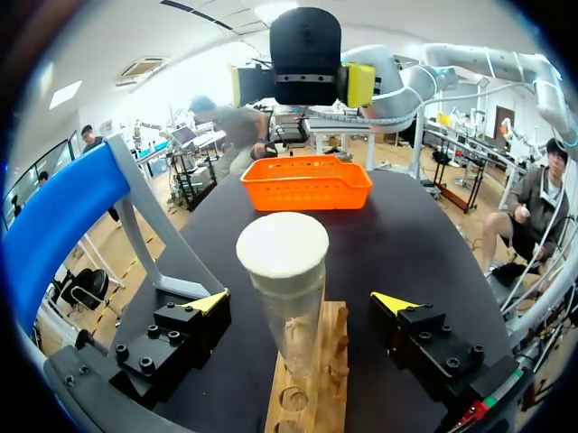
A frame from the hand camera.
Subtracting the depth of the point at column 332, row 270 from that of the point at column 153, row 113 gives two hundred ninety-seven centimetres.
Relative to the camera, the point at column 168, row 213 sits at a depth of two hundred six centimetres.
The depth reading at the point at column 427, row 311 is six centimetres.
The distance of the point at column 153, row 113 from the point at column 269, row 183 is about five hundred forty-seven centimetres.
